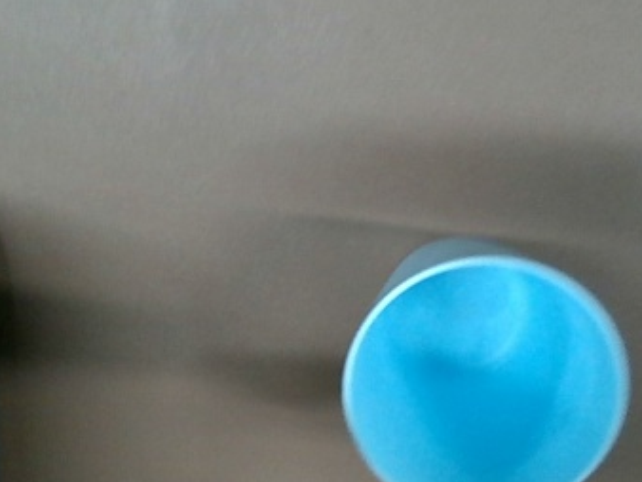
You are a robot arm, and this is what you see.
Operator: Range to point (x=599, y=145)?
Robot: 261 mm
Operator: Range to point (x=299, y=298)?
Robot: 283 mm
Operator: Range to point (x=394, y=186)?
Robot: 271 mm
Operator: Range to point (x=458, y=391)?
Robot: 278 mm
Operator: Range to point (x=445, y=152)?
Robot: 267 mm
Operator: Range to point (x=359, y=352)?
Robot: 214 mm
